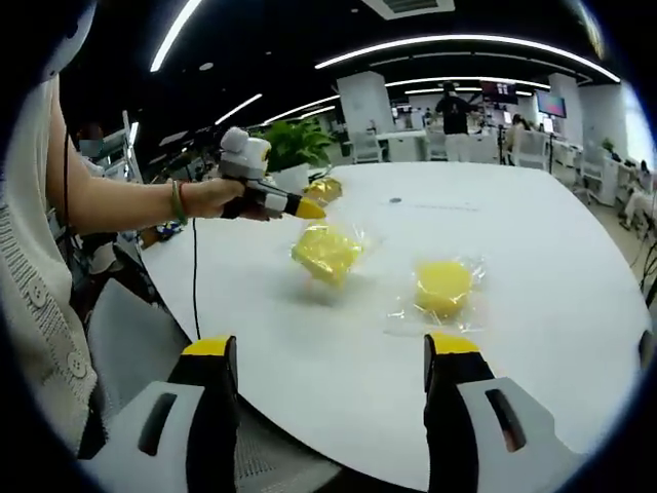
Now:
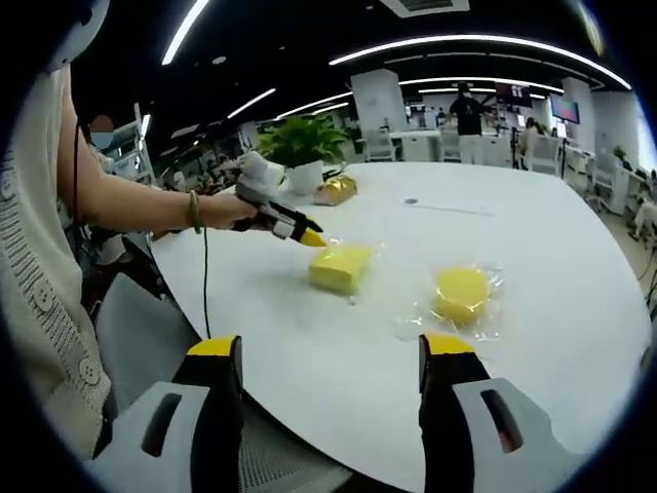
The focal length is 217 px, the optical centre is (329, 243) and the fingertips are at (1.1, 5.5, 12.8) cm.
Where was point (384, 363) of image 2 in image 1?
[370, 357]
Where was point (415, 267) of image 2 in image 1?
[399, 263]
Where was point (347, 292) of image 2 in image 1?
[334, 289]
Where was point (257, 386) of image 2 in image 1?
[247, 386]
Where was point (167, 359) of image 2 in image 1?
[159, 363]
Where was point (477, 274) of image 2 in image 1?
[460, 267]
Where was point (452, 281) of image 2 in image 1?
[434, 275]
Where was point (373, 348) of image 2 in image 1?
[359, 343]
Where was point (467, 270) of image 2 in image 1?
[450, 264]
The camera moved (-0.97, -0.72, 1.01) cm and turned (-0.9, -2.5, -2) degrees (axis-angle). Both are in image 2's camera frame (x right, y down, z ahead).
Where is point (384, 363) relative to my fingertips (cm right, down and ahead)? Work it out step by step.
Match in image 1: (370, 357)
Lens distortion: too large to triangulate
Depth ≈ 21.8 cm
Right of the camera ≈ 6.3 cm
Down from the camera ≈ 13.8 cm
From the fingertips = (right, down, depth) − fingertips = (6.3, 13.8, 21.8) − (1.1, 5.5, 12.8) = (5.2, 8.3, 9.0) cm
Between the fingers? no
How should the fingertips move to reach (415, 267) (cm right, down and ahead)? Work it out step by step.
Match in image 1: (399, 263)
Lens distortion: small
With the camera's turn undone = (399, 263) rotated by (0.9, 2.5, 2) degrees = (409, 262)
Parallax in x = 409 − 415 = -6 px, too small to triangulate
Depth ≈ 35.2 cm
Right of the camera ≈ 14.7 cm
Down from the camera ≈ 4.2 cm
From the fingertips = (right, down, depth) − fingertips = (14.7, 4.2, 35.2) − (1.1, 5.5, 12.8) = (13.6, -1.3, 22.4) cm
Between the fingers? no
